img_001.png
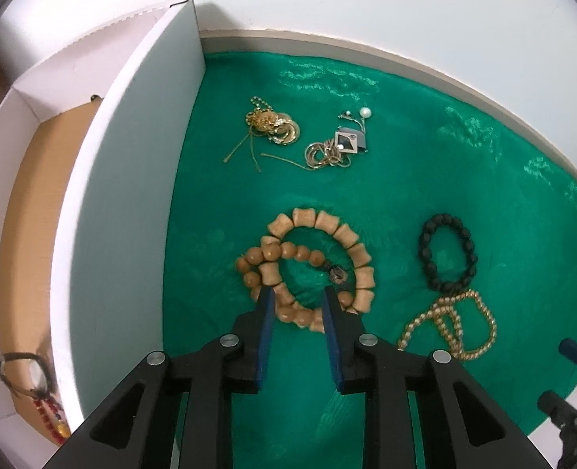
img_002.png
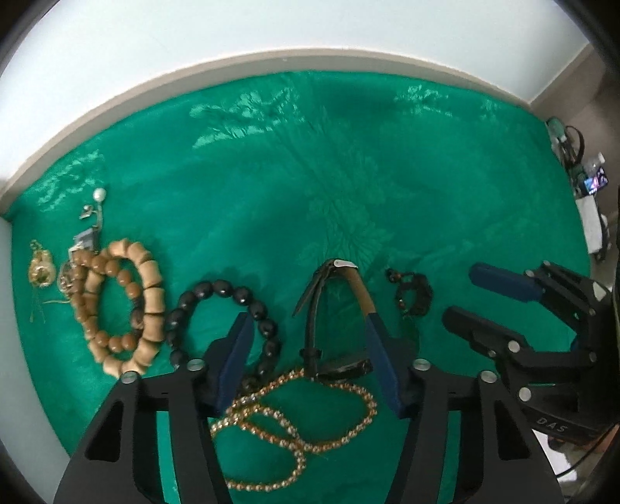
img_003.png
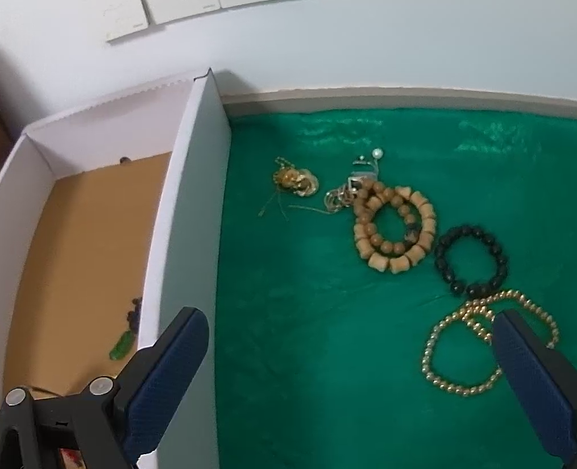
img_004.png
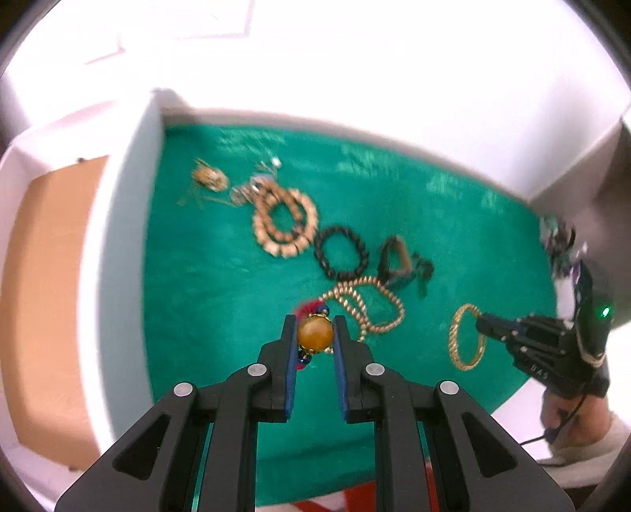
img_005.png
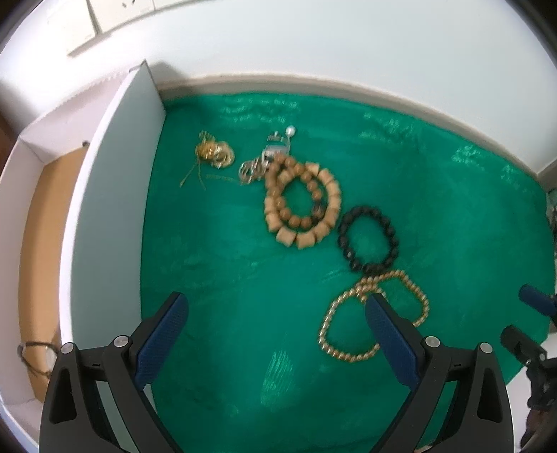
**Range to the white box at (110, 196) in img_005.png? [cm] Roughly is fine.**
approx. 15 centimetres

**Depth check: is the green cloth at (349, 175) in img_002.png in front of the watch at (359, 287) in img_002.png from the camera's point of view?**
no

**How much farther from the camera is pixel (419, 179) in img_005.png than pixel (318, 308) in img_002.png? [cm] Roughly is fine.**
10 centimetres

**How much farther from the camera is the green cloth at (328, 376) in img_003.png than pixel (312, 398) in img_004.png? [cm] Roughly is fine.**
4 centimetres

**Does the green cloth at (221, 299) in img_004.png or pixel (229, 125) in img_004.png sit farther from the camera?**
pixel (229, 125) in img_004.png

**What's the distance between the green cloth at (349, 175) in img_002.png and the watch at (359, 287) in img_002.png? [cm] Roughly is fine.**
approx. 9 centimetres

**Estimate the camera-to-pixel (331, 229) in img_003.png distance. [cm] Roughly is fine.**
approx. 34 centimetres

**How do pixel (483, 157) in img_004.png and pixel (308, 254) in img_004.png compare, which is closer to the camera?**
pixel (308, 254) in img_004.png

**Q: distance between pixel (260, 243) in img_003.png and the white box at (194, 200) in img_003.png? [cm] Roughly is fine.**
approx. 8 centimetres

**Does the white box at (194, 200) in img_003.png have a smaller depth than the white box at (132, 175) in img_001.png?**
no

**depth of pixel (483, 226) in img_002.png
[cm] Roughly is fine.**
approx. 19 centimetres

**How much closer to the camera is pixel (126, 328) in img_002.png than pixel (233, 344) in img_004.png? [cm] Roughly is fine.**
10 centimetres

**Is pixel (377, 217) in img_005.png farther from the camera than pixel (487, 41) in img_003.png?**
no

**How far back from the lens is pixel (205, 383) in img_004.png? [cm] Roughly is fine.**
approx. 20 centimetres

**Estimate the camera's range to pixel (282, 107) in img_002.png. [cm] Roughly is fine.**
approx. 17 centimetres

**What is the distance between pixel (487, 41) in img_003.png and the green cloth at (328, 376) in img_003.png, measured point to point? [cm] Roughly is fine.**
approx. 38 centimetres

